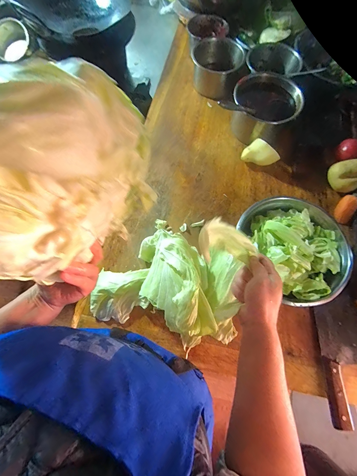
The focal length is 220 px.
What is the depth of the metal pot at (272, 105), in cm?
61.0
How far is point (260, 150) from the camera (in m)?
0.571
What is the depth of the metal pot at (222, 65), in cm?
67.9
